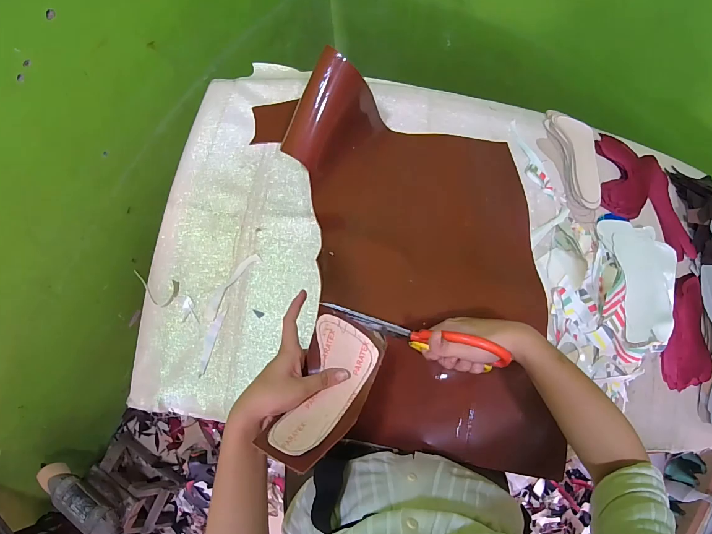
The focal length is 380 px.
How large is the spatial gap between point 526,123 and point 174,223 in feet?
2.089

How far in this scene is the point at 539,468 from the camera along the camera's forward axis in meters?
0.446

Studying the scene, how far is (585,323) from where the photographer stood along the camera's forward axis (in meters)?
0.516

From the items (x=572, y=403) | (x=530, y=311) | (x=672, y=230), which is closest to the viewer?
(x=572, y=403)

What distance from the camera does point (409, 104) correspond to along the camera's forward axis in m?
0.616

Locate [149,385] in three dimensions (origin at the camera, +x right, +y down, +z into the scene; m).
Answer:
(-0.321, 0.178, 0.508)

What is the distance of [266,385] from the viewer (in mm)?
371

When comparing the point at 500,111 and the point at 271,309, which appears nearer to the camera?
the point at 271,309

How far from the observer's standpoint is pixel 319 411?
1.222 ft

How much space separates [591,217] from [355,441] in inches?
20.64

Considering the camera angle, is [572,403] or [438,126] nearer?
[572,403]

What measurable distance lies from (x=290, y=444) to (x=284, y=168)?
1.417 feet

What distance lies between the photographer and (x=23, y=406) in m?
0.656

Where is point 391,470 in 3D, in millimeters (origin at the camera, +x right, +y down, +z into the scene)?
(42, 230, 388)

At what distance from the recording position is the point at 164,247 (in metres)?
0.560

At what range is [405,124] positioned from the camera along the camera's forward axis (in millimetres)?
609

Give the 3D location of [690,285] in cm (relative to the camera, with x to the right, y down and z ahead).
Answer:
(63.0, 1.5, 51.0)

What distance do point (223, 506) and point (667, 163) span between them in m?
0.974

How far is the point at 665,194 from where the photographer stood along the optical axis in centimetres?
57.0

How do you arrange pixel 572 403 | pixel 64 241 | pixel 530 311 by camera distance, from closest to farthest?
pixel 572 403
pixel 530 311
pixel 64 241

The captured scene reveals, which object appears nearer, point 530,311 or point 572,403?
point 572,403

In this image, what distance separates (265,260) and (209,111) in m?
0.309

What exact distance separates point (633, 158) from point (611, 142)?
0.181ft
